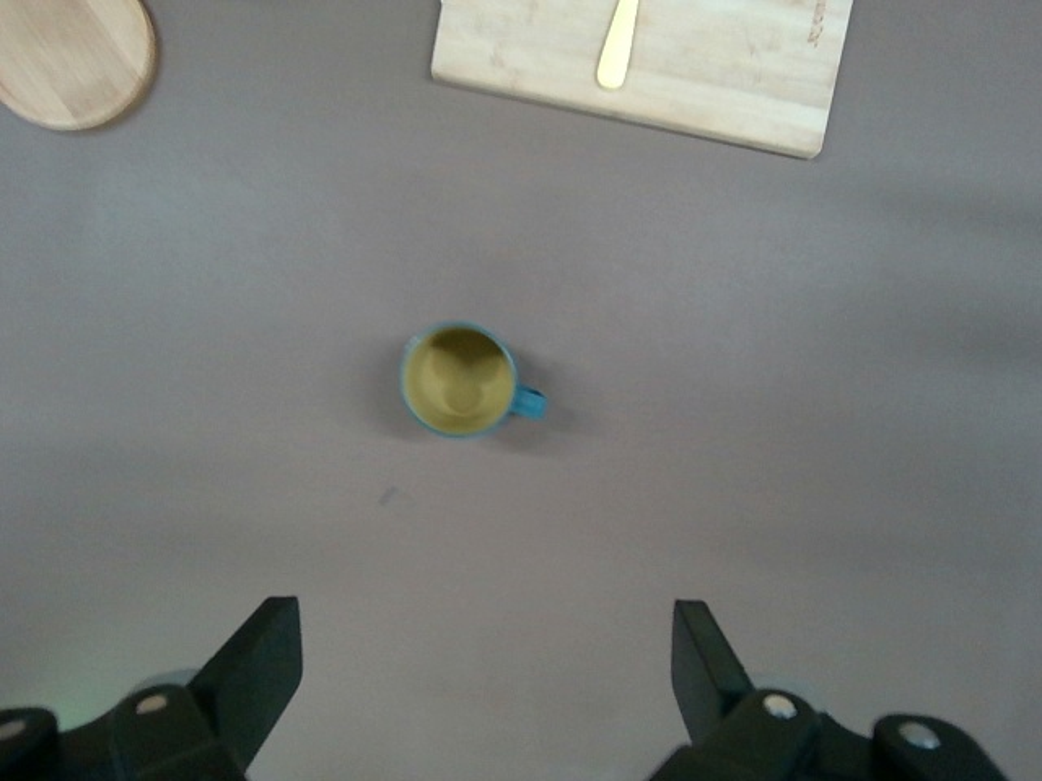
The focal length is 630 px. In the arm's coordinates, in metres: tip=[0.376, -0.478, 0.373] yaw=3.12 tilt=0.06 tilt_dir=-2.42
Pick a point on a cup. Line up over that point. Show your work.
Cup: at (461, 389)
Going straight down, the gripper lands at: (494, 449)
Gap right in the image ~ -0.026 m
Gap up in the image ~ 0.053 m
Image right, in the arm's axes = (cos(yaw), sin(yaw)) = (cos(3.12), sin(3.12)) = (-1.000, 0.022)
Image up, in the arm's axes = (-sin(yaw), cos(yaw)) = (-0.022, -1.000)
Move = gap right * image right + gap up * image up = -0.026 * (-1.000, 0.022) + 0.053 * (-0.022, -1.000) = (0.025, -0.054) m
Goal = tip + move = (0.376, -0.478) + (0.025, -0.054) = (0.401, -0.532) m
Length of the move = sqrt(0.025**2 + (-0.054)**2) = 0.060 m
Lined up before moving (within 0.02 m)? 0.060 >= 0.02, so no
